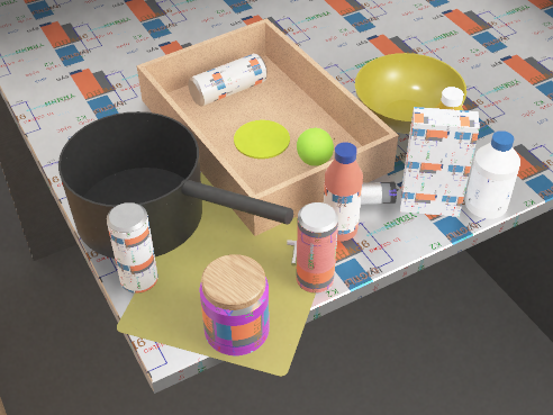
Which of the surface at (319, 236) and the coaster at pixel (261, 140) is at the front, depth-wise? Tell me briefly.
The surface at (319, 236) is closest.
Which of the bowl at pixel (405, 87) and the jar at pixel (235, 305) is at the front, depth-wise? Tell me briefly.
The jar is closest.
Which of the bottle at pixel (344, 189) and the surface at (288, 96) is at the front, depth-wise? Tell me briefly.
The bottle at pixel (344, 189) is closest.
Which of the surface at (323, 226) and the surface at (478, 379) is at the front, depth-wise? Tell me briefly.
The surface at (323, 226) is closest.
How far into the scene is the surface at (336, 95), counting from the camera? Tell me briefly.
Approximately 1.35 meters.
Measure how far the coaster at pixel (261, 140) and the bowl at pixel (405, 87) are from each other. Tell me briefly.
I get 0.28 meters.
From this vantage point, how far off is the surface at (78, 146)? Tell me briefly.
The surface at (78, 146) sits about 1.21 meters away.
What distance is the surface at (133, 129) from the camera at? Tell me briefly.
Approximately 1.25 meters.
